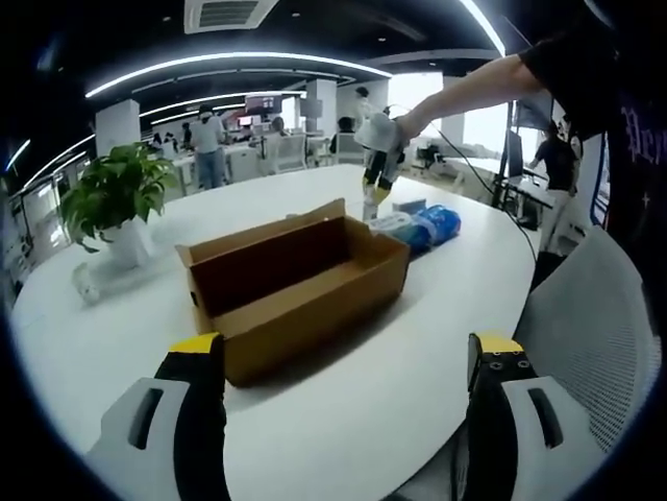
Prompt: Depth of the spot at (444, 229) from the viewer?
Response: 0.496 m

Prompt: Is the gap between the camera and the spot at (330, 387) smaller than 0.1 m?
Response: nope

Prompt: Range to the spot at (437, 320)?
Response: 0.298 m

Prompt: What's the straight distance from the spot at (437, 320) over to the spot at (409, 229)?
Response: 0.198 m

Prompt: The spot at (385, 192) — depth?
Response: 0.454 m

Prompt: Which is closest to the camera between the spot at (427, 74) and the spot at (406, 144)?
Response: the spot at (406, 144)

